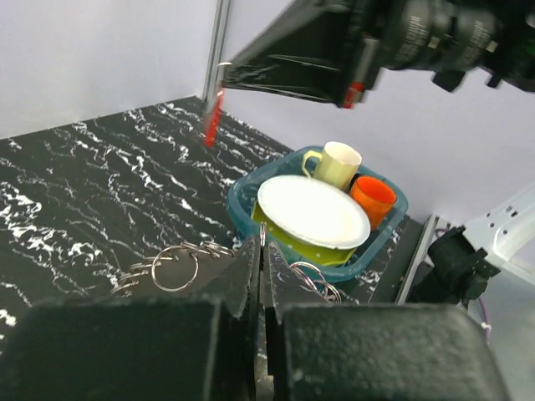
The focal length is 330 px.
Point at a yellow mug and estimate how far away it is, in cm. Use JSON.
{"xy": [338, 160], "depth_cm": 65.6}
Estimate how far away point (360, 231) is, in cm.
55.5
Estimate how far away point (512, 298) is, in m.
0.639
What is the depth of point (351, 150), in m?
0.695
